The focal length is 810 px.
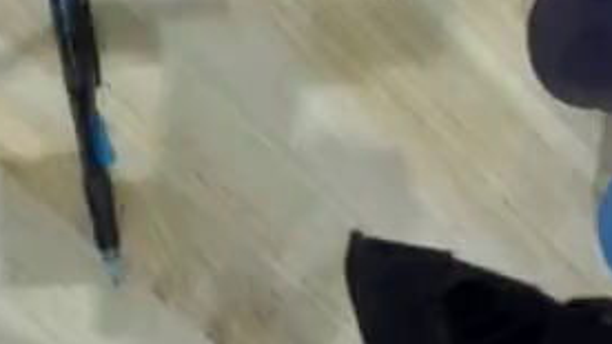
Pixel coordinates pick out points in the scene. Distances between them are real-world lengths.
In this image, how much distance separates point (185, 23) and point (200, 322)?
141 millimetres

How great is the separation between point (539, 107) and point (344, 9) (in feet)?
0.36

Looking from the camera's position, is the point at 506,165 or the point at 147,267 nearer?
the point at 147,267

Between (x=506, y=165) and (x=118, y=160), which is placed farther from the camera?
(x=506, y=165)

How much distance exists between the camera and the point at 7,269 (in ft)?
1.17

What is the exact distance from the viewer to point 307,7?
0.38 metres

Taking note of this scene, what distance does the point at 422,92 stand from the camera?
1.310 ft

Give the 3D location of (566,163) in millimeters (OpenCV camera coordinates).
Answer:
(124, -4, 426)

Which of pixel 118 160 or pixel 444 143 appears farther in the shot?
pixel 444 143

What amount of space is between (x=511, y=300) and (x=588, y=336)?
0.01 m

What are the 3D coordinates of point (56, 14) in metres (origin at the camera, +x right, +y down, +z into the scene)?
(-0.107, -0.068, 0.340)

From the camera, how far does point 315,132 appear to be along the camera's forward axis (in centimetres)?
38.8

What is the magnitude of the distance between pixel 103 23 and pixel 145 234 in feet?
0.32

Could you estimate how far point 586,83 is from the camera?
1.269ft

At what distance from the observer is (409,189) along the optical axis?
1.329ft

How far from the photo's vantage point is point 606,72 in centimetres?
36.9

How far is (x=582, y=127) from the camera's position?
0.43 metres

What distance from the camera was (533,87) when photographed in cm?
41.5

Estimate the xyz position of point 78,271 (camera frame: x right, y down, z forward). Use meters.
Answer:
(-0.105, 0.046, 0.365)

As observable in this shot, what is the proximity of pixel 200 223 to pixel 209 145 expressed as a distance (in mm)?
37

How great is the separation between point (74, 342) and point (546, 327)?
27.7cm
